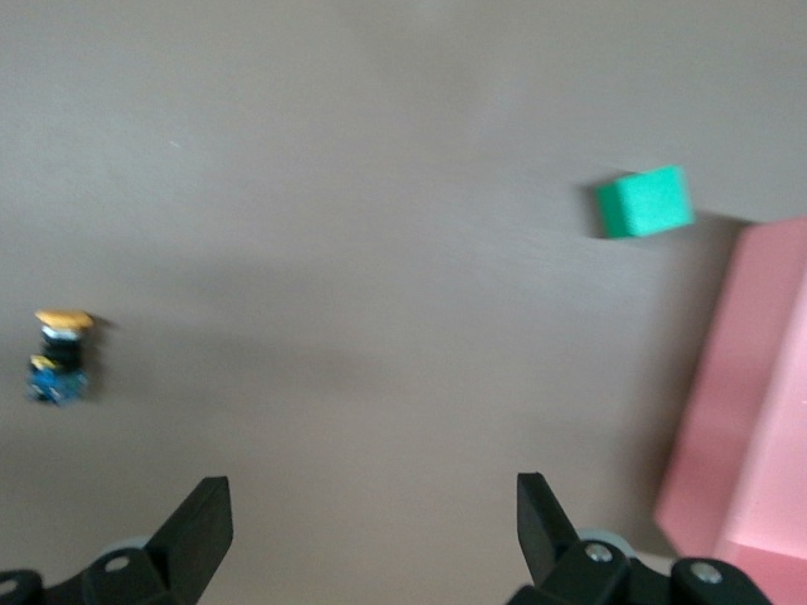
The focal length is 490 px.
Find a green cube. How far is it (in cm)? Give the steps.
Location: (648, 202)
Edges: (637, 173), (652, 233)
Span in pixels = √((652 − 637)² + (233 − 173)²) = 62 px
Actual span ≈ 5.0 cm
Depth = focal length × actual span ÷ span in pixels = 490 × 5.0 ÷ 62 = 39.5 cm
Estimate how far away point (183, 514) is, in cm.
12.4
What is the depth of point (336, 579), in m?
0.479
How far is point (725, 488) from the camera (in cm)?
38.1
